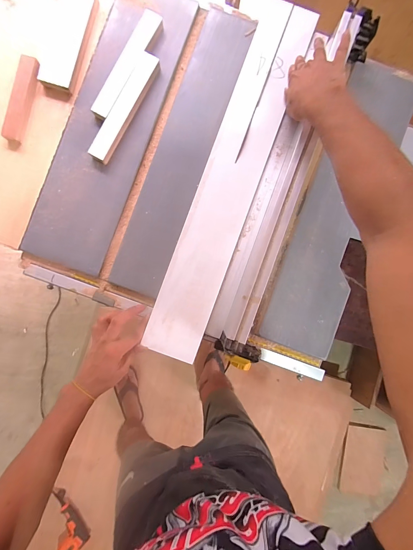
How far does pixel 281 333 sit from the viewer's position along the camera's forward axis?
1.700ft

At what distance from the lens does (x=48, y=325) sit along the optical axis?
1.333 metres

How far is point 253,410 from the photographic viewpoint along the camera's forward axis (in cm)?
127.7

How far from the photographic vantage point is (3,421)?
130.1 centimetres

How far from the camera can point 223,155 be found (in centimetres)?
50.2

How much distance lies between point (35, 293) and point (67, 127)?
107.1 cm

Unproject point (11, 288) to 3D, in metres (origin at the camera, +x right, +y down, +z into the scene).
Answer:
(-0.965, 0.066, 1.344)

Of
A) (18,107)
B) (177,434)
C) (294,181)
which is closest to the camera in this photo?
(294,181)

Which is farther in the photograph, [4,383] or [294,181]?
[4,383]

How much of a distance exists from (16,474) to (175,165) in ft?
1.745

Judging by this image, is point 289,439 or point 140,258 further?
point 289,439

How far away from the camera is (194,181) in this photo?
1.635ft

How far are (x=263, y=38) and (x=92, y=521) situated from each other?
177.9cm

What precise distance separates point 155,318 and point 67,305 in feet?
3.389

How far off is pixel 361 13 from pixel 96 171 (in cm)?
51.2

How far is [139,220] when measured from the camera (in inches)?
20.26

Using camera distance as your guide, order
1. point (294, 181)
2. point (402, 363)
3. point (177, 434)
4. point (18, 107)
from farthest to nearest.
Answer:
point (177, 434) → point (18, 107) → point (294, 181) → point (402, 363)

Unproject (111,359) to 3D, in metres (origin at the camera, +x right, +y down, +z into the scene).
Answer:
(-0.160, 0.142, 0.460)

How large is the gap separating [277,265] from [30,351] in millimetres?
1333

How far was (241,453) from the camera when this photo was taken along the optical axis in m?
0.580

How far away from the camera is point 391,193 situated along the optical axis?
265 millimetres

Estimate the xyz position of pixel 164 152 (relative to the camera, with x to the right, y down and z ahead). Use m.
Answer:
(-0.078, -0.230, 0.513)
